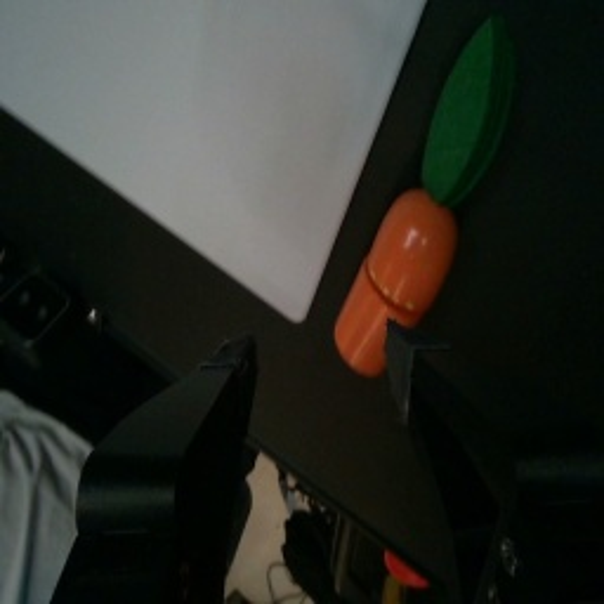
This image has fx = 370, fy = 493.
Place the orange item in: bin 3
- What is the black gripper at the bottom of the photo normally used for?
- It is used for grasping and holding objects.
- how far is it the desk at column 527, row 237 to the carrot at column 399, row 274
(in millimetres)
- 58 mm
- For this image, determine the depth of the desk at column 527, row 237. (in millimetres)
- 164 mm
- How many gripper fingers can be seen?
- Two
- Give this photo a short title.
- Toy carrot on a dark table
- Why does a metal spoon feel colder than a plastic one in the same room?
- Metal conducts heat away from your hand faster than plastic does.
- Is the spot at column 454, row 362 or is the spot at column 272, row 140 the farther one from the camera?
- the spot at column 272, row 140
- between the carrot at column 399, row 274 and the cutting board at column 213, row 119 which is further from camera
- the cutting board
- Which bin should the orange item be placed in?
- Bin 3
